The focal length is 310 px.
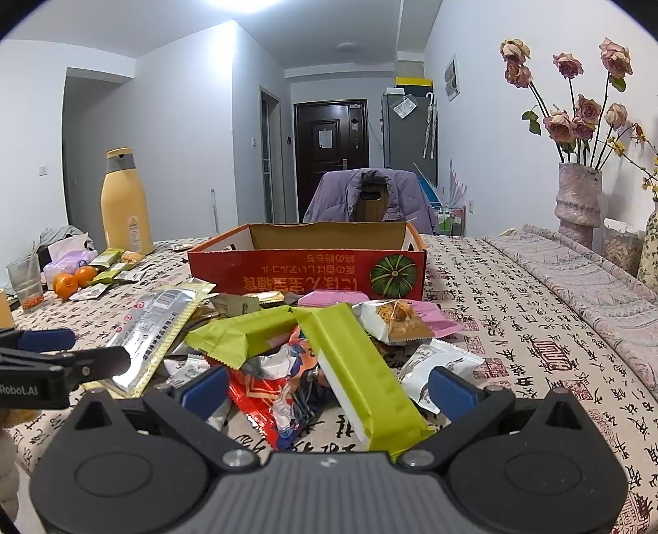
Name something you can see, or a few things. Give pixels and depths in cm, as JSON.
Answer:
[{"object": "green bar", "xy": [362, 374], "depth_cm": 19.4}, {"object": "open red box", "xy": [306, 270], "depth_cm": 39.2}, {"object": "counter", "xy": [513, 311], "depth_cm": 35.6}]

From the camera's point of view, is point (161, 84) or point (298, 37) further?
point (298, 37)

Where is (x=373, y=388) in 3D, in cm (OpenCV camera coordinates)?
(2.7, 5.8, 18.6)

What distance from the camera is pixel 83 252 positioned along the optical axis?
1.901ft

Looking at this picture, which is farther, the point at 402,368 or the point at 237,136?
the point at 237,136

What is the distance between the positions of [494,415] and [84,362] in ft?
0.621

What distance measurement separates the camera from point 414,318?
26.3 centimetres

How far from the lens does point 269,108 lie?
3684 mm

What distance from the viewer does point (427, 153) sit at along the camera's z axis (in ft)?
9.362

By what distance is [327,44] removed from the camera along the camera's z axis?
301.2 centimetres

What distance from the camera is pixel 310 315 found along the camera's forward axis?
9.29 inches

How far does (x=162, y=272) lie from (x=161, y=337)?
36.4 cm

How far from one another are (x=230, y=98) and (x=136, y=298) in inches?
112.41

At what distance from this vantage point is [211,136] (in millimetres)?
2592

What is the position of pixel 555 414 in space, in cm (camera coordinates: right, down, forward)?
(6.6, 3.5, 6.7)

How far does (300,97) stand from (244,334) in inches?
203.96

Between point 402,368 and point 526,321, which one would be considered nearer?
point 402,368

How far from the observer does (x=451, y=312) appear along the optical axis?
14.41 inches
